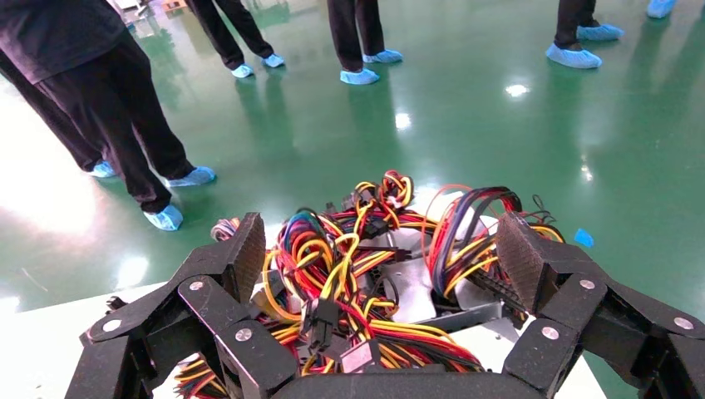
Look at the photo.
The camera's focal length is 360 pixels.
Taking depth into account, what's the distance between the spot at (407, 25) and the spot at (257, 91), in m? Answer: Approximately 1.44 meters.
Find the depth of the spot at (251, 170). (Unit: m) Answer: Approximately 1.95 meters.
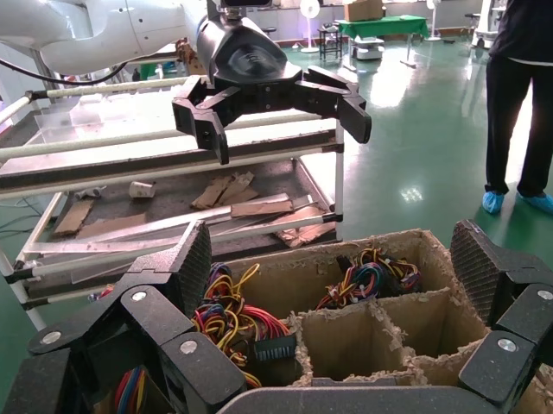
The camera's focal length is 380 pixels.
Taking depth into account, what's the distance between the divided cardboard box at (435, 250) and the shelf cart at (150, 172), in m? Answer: Approximately 0.89 meters.
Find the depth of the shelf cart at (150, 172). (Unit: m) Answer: Approximately 1.12 meters.
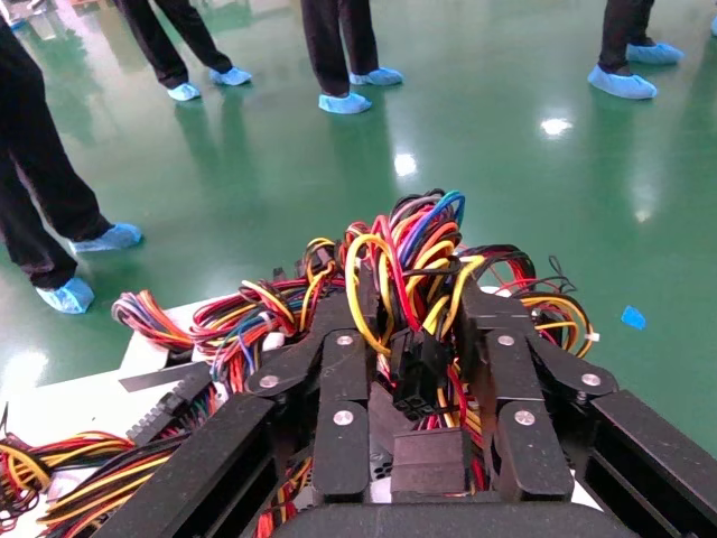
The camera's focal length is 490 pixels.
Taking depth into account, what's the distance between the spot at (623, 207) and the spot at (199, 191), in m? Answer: Approximately 1.67 meters.
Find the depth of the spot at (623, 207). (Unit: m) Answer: Approximately 1.62 meters.
